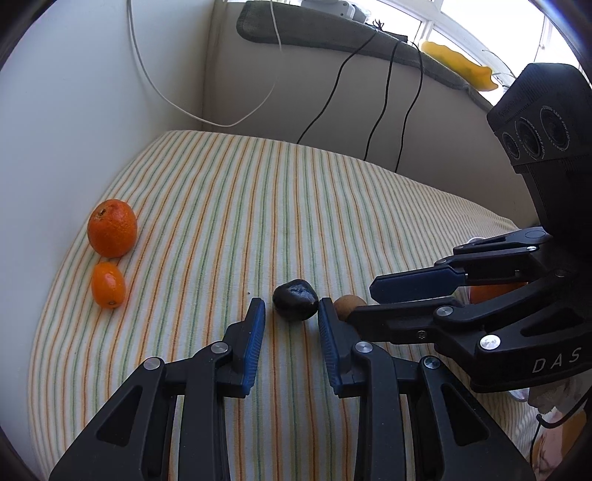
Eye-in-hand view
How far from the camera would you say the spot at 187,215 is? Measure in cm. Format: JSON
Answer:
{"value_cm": 15.7}
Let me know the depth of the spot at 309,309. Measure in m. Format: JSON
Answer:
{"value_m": 0.118}
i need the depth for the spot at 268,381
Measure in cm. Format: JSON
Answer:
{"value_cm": 10.3}
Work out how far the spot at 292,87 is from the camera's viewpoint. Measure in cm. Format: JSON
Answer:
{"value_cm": 30.9}
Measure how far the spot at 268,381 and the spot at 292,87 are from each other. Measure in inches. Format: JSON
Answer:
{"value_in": 15.4}
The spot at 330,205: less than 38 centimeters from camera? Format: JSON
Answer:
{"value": true}
